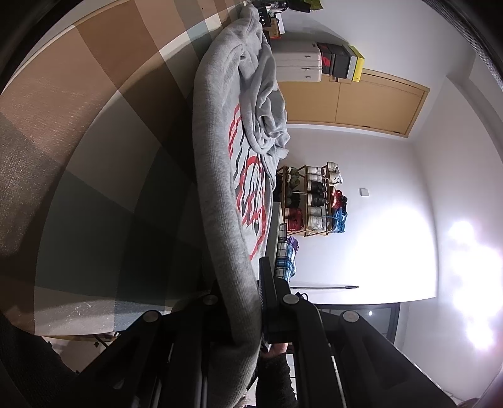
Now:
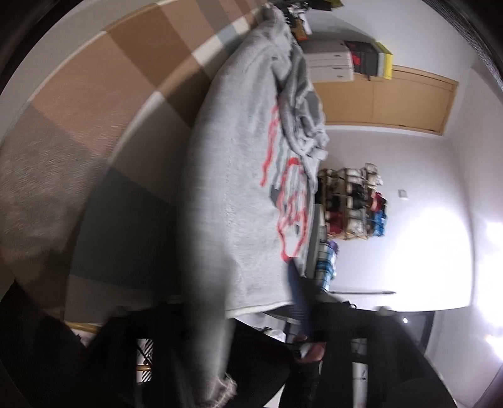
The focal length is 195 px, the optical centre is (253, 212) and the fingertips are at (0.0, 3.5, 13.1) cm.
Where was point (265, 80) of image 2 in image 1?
[231, 79]
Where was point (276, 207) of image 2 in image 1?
[236, 206]
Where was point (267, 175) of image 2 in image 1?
[226, 175]
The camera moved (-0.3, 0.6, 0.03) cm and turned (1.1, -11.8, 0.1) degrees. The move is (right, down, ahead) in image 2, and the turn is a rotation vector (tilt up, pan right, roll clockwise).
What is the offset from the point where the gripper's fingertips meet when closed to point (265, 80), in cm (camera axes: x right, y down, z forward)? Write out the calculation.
In image 1: (231, 79)
Lens distortion: too large to triangulate
Depth ≈ 25.1 cm
Right of the camera ≈ 1.8 cm
Down from the camera ≈ -20.5 cm
Offset = (right, down, depth) - fingertips = (1.8, -20.5, 25.1) - (0.0, 3.5, 13.1) = (1.8, -24.0, 12.0) cm
Would the fingertips close on that exact spot? no
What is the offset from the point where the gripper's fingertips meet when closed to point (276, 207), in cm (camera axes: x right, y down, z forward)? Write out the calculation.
In image 1: (236, 206)
Lens distortion: small
Corrected for the turn = (236, 206) rotated by (-1.1, 11.8, -0.1) degrees = (276, 210)
Shift in y = 210 - 207 = 3 px, too small to triangulate
Depth ≈ 33.1 cm
Right of the camera = (x - centre x) * depth / focal length = (276 - 253) * 33.1 / 195 = 3.9 cm
Down from the camera = (y - centre y) * depth / focal length = (207 - 212) * 33.1 / 195 = -0.8 cm
Offset = (right, down, depth) - fingertips = (3.9, -0.8, 33.1) - (0.0, 3.5, 13.1) = (3.9, -4.3, 20.0) cm
Would the fingertips close on that exact spot? no
